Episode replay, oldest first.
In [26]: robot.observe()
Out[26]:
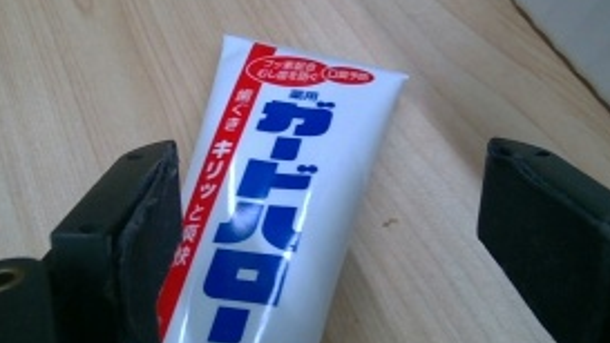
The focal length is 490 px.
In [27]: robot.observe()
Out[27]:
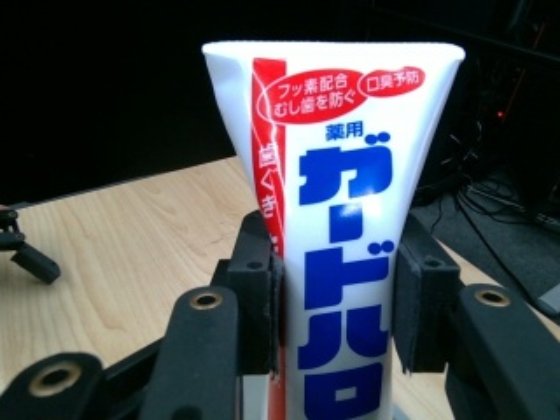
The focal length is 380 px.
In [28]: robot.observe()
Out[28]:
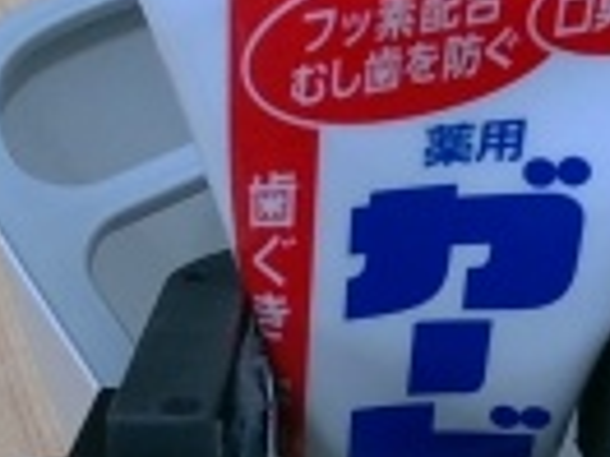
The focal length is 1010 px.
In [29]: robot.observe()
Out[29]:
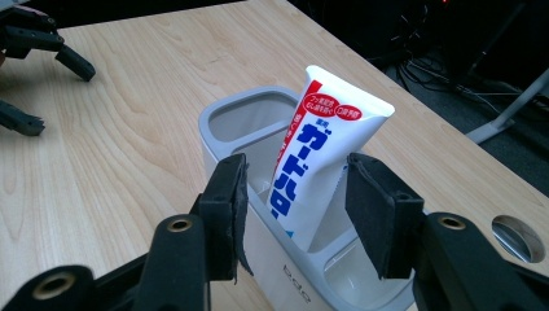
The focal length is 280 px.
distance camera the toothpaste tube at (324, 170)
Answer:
Along the camera's viewing axis, the toothpaste tube at (324, 170) is 0.15 m out.
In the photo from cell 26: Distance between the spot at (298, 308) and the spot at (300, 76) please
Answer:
As the crow flies, the spot at (298, 308) to the spot at (300, 76) is 0.07 m.
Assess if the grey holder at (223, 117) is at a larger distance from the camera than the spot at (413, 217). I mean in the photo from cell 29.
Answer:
yes
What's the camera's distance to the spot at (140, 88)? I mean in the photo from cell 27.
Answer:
The distance between the lens and the spot at (140, 88) is 0.97 m.
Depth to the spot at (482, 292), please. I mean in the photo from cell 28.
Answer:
The distance from the camera to the spot at (482, 292) comes out to 0.08 m.
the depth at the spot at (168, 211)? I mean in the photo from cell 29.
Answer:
Measured from the camera, the spot at (168, 211) is 0.25 m away.
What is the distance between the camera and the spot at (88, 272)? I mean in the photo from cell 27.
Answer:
The image puts the spot at (88, 272) at a depth of 0.37 m.
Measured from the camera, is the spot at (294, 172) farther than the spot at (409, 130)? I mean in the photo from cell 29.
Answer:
no
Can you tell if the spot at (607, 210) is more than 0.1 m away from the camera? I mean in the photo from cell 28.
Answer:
no
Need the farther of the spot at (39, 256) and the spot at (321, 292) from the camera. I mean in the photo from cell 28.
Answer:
Given the spot at (39, 256) and the spot at (321, 292), the farther one from the lens is the spot at (39, 256).
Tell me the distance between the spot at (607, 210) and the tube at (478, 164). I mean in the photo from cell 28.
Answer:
The Euclidean distance from the spot at (607, 210) to the tube at (478, 164) measures 0.01 m.
